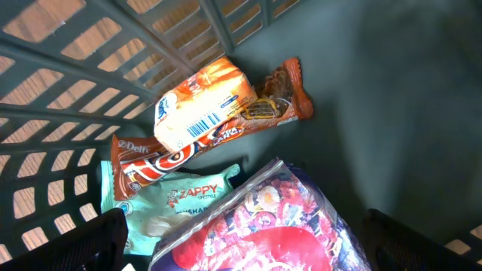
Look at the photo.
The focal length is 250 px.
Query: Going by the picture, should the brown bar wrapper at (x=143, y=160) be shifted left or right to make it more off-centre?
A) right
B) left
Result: B)
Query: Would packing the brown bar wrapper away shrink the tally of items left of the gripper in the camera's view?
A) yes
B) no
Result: A)
